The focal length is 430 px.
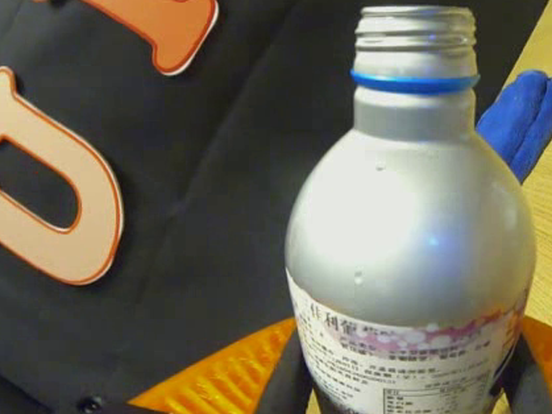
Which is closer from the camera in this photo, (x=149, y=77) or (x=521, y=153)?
(x=521, y=153)

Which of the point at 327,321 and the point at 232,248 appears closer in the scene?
the point at 327,321

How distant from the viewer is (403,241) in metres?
0.078

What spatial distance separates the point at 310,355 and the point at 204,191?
432 millimetres

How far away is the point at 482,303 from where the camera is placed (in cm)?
7.7

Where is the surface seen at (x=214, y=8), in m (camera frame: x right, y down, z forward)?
(-0.090, -0.264, 0.460)

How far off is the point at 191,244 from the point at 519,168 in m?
0.403

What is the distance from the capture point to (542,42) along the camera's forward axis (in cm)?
41.2

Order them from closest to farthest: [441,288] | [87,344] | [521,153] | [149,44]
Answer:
[441,288], [521,153], [149,44], [87,344]

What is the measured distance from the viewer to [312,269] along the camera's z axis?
0.296 feet

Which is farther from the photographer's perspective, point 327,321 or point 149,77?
point 149,77

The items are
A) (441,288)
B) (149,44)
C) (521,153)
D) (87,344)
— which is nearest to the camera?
(441,288)

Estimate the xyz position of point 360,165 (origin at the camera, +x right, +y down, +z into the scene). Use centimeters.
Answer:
(1.7, -1.0, 8.6)

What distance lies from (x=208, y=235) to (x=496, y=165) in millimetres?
481

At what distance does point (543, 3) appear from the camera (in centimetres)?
45.0

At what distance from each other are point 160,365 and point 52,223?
28.3 centimetres

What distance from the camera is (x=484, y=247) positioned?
0.076m

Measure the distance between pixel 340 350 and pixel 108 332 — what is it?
2.006 ft

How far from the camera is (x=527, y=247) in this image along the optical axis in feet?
0.268

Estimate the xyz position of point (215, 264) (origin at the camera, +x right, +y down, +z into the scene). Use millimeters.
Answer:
(-82, 86, 553)

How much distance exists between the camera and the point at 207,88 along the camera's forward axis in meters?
0.490

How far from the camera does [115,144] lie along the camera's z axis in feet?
1.682

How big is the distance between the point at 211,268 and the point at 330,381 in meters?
0.461
